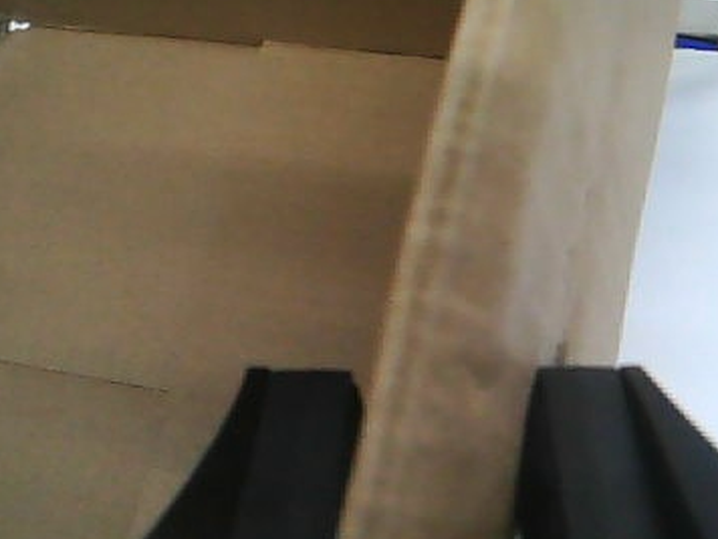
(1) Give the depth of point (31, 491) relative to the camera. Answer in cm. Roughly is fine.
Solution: 35 centimetres
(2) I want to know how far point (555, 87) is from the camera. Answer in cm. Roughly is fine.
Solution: 9 centimetres
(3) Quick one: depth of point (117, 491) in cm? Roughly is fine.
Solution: 34 centimetres
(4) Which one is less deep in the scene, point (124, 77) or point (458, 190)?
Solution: Point (458, 190)
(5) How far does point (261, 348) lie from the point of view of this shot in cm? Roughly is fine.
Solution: 36 centimetres
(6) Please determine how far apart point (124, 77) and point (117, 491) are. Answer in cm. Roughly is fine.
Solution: 15 centimetres
